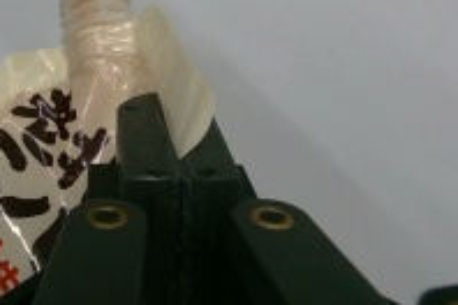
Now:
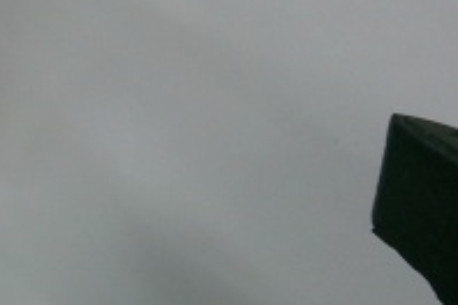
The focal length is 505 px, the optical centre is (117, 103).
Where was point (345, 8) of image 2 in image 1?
out of view
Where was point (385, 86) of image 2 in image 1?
out of view
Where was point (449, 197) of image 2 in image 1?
on the gripper
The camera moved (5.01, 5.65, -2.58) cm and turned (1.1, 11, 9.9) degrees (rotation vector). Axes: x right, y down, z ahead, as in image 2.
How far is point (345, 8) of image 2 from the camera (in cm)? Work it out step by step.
Same point in image 1: out of view, so can't triangulate
Depth ≈ 21.8 cm
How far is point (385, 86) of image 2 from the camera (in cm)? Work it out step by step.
Same point in image 1: out of view, so can't triangulate
Depth ≈ 19.5 cm
